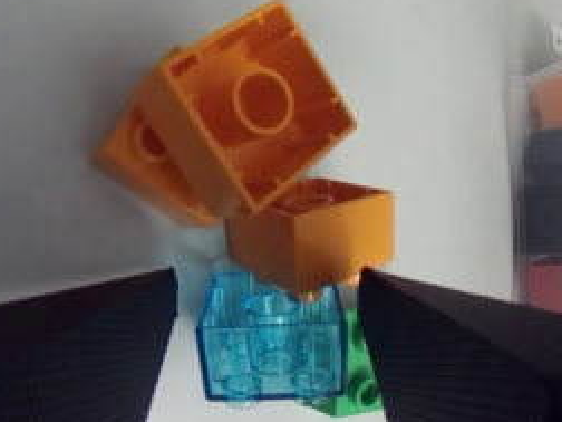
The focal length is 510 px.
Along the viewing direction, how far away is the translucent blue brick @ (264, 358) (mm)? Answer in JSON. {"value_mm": 119}
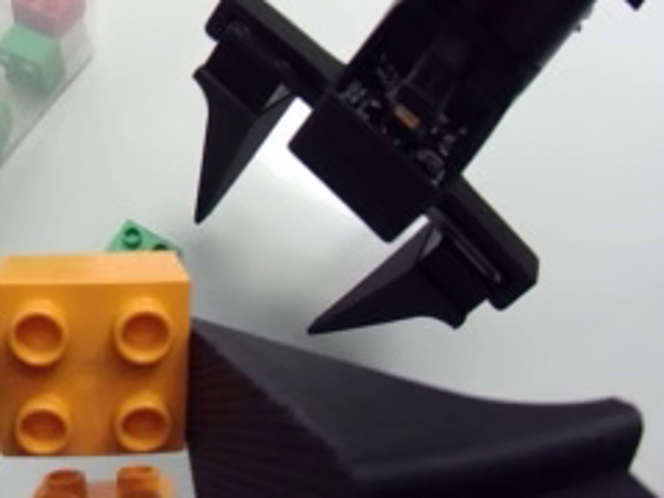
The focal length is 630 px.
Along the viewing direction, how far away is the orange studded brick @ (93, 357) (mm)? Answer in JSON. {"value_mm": 88}
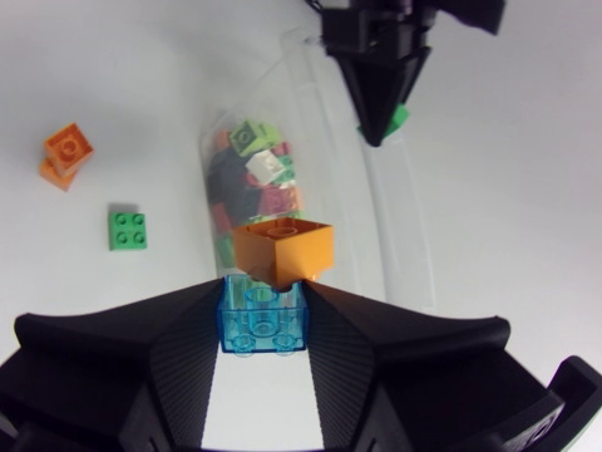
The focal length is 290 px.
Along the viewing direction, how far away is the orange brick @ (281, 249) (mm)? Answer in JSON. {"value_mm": 100}
